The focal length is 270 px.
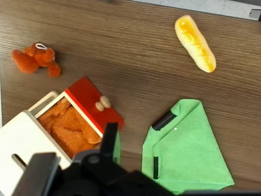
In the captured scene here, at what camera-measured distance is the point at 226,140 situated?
477 millimetres

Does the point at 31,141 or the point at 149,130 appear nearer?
the point at 31,141

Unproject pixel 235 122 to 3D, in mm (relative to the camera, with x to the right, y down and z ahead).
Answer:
(185, 43, 462)

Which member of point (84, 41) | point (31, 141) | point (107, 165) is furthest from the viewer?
point (84, 41)

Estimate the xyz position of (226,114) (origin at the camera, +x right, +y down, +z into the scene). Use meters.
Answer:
(0.168, 0.030, 0.462)

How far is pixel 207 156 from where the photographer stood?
1.607 feet

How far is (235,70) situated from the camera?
17.07 inches

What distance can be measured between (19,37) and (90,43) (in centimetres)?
13.7

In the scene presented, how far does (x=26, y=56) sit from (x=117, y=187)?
43.8 cm

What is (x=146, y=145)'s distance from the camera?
1.679 ft

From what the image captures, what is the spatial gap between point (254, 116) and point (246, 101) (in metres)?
0.031

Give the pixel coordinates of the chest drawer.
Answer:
(95, 105)

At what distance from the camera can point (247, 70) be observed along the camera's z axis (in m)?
0.429

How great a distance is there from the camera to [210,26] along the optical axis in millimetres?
422

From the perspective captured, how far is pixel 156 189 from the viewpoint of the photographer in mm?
89

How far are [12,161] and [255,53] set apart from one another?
0.434 meters

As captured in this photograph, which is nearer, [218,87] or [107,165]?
[107,165]

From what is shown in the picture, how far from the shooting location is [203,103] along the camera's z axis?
1.525 feet
